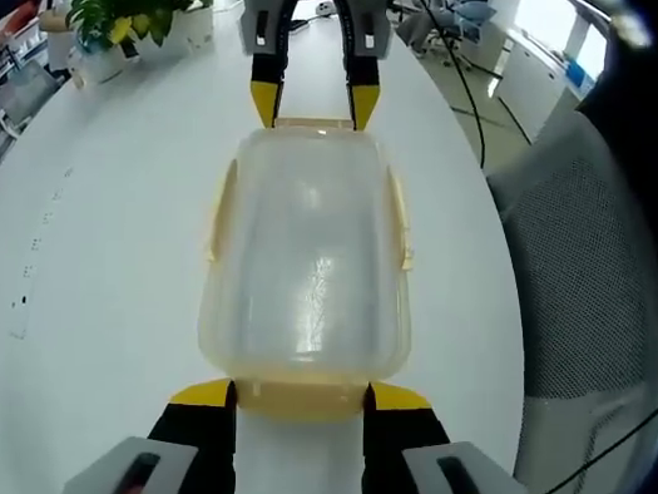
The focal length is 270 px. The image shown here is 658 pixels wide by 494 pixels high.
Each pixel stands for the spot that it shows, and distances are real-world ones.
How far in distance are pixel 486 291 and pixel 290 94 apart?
0.349 m

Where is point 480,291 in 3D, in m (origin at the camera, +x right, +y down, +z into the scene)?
(0.148, 0.040, 0.224)

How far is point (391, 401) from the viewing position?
87mm

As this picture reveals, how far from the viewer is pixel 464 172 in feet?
0.966

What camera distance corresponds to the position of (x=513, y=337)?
206 millimetres

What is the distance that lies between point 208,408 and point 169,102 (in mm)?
438

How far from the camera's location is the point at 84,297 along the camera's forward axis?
180mm

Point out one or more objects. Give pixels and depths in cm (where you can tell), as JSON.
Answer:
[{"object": "white table", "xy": [79, 252], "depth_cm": 20.1}, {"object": "clear plastic container", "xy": [306, 252]}, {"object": "grey mesh chair", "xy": [588, 238]}]

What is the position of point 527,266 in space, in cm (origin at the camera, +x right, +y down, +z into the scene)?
(23.4, 1.9, 24.8)

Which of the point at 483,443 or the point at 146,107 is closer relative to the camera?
the point at 483,443

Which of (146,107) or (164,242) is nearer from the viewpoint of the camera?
(164,242)

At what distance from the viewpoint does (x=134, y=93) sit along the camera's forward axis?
348mm

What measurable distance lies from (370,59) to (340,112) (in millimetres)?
178

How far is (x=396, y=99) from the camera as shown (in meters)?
0.353

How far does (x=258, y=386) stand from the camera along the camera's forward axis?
10.4 cm

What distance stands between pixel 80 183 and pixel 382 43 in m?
0.402

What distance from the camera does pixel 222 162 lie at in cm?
26.5
